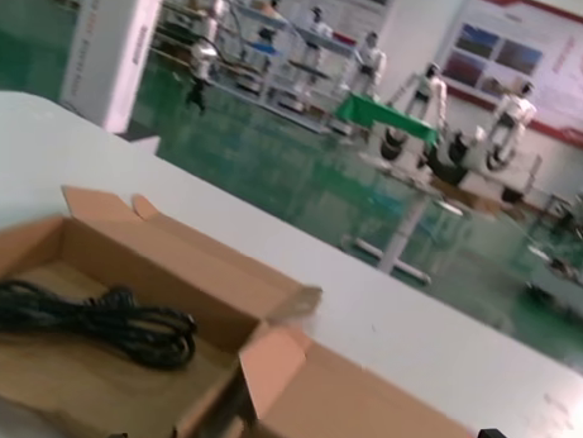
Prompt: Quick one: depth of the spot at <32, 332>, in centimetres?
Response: About 40.3 centimetres

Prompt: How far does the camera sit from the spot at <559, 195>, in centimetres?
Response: About 450.4 centimetres

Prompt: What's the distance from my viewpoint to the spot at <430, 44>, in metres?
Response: About 4.657 metres

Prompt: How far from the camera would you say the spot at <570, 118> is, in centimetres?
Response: About 440.3 centimetres

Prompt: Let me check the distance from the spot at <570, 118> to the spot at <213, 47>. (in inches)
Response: About 135.9 inches

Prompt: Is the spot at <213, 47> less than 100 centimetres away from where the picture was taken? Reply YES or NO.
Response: NO

